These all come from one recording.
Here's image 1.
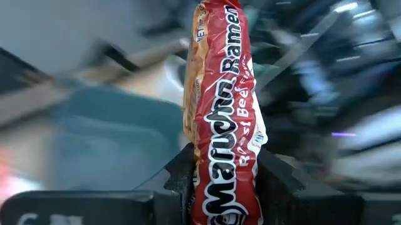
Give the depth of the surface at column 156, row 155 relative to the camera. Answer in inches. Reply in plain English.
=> The depth is 14.7 inches.
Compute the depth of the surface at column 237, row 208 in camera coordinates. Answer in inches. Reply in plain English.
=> I'd say 2.8 inches.
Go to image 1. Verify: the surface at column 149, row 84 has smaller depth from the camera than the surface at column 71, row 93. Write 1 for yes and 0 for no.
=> 0
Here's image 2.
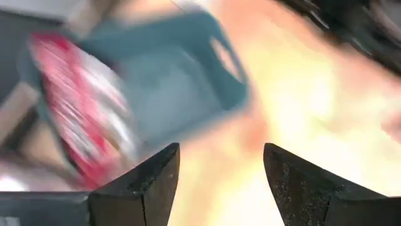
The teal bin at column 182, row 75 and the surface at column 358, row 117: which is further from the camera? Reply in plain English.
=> I'd go with the surface at column 358, row 117.
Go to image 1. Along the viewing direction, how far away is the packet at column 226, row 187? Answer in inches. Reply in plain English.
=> The packet at column 226, row 187 sits about 2.9 inches away.
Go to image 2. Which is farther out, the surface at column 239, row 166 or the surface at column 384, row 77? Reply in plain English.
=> The surface at column 384, row 77 is further away.
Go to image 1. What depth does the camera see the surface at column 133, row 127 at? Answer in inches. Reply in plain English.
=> Estimated at 14.5 inches.
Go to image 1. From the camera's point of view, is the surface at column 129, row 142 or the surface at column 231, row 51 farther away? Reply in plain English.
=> The surface at column 129, row 142 is further away.
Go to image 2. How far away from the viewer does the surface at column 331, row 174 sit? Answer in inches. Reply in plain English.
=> About 2.8 inches from the camera.
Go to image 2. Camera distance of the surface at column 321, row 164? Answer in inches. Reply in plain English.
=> Depth: 13.0 inches.
